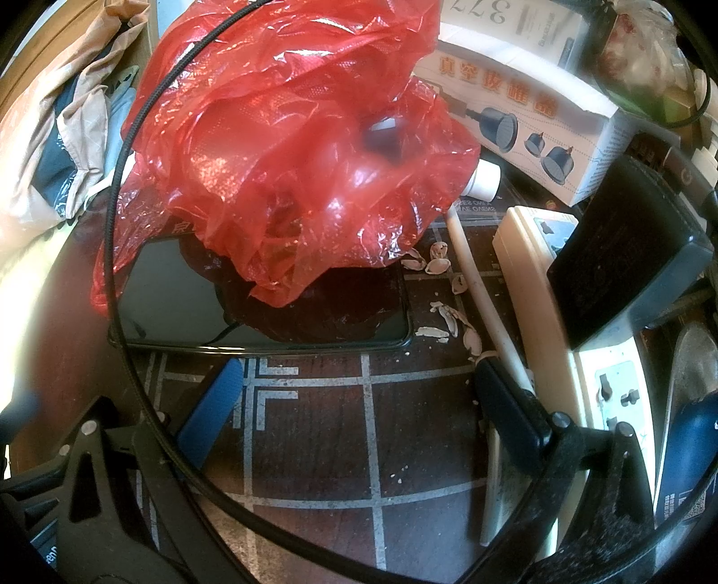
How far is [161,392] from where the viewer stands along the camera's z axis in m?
0.15

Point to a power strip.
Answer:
[540, 316]

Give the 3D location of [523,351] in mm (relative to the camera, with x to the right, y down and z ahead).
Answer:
(125, 45, 169)

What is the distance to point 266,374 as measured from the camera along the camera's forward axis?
6.47 inches

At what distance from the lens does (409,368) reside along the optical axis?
0.550 ft

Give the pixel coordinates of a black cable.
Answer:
(111, 224)

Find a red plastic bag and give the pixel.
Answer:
[292,157]

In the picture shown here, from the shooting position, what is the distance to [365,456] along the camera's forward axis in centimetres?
13.6

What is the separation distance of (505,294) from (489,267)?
1.15 inches

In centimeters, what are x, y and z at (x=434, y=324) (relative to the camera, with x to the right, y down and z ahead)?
(5.7, 2.4, 18.5)

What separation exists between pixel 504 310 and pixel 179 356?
247 millimetres

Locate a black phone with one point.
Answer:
(269, 314)

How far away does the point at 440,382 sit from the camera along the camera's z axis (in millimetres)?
162

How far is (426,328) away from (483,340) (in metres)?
0.04

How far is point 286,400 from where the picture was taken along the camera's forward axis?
0.15m

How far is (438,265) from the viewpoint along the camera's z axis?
0.21 meters

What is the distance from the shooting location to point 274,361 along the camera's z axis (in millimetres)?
170
